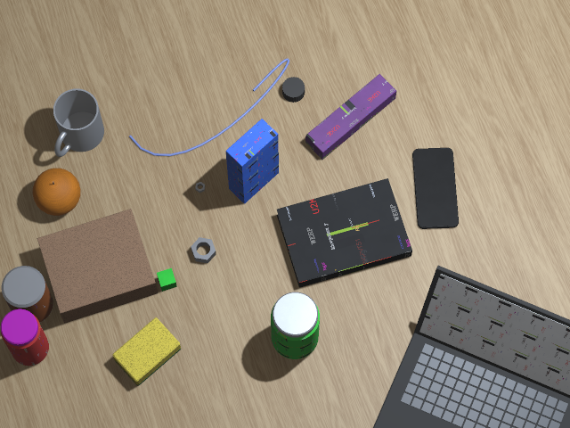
What size is the phone located at 435,188 along its longest edge (m)?
Answer: 0.15
Determine whether the phone located at 435,188 is narrower than 0.043 m. Write 1 for yes and 0 for no.
Answer: 0
Let's figure out how wide the jar located at 295,325 is. Measure in m.
Answer: 0.08
For the log: distance between the jar located at 295,325 and the cap located at 293,89 (m)?
Answer: 0.50
